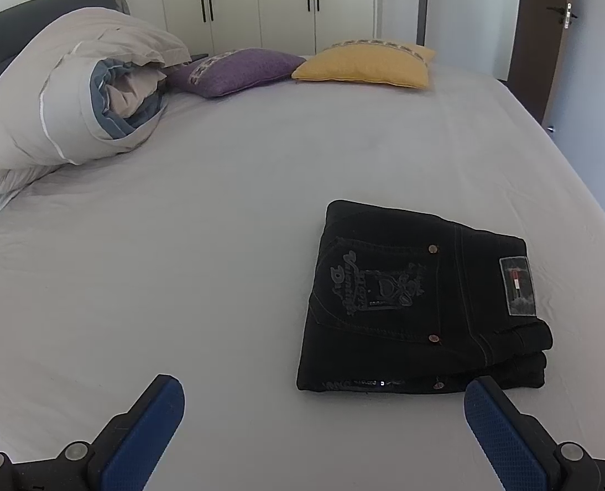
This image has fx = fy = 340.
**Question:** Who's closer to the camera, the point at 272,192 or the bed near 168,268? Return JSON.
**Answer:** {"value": "bed near 168,268"}

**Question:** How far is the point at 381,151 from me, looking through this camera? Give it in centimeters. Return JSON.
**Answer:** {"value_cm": 60.0}

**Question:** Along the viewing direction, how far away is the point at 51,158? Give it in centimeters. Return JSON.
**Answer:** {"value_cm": 70.9}

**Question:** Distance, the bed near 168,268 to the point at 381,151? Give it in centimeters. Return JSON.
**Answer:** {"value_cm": 41.4}

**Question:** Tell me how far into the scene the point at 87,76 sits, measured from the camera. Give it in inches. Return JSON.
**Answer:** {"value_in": 23.3}

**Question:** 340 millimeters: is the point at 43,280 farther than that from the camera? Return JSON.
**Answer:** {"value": true}

